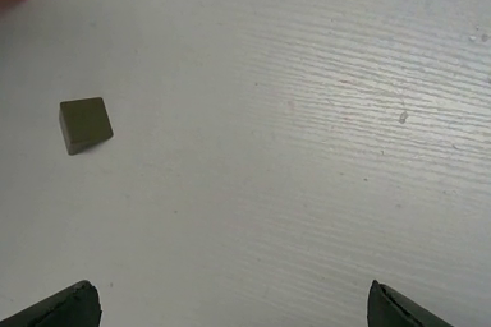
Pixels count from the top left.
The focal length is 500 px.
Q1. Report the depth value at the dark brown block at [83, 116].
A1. About 33.6 centimetres from the camera.

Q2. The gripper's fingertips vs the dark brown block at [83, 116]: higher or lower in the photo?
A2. In the photo, the gripper's fingertips appear lower than the dark brown block at [83, 116].

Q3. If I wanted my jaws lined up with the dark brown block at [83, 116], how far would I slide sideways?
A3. 10.9 centimetres left, roughly.

